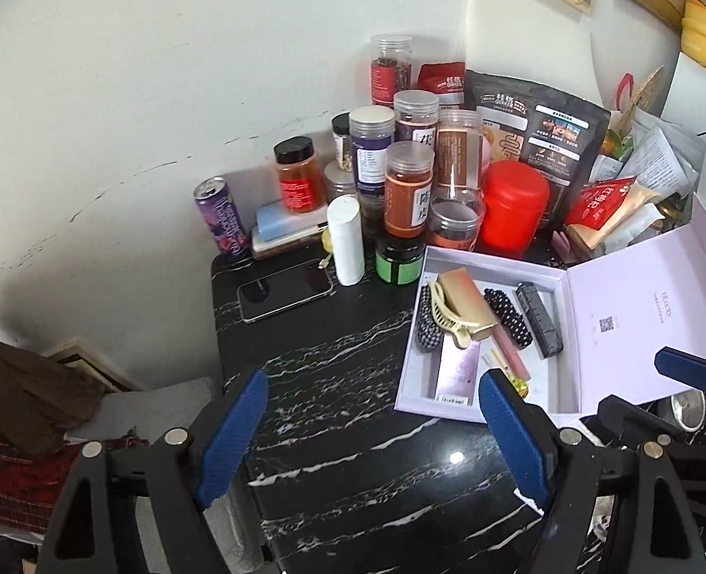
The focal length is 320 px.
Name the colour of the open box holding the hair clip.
Pale lilac

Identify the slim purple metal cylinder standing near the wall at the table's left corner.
It is a drink can.

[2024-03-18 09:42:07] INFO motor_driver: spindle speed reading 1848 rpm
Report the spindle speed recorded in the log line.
The recorded spindle speed is 1848 rpm.

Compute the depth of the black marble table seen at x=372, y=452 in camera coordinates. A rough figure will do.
34 cm.

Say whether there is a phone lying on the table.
Yes, a phone is lying on the table.

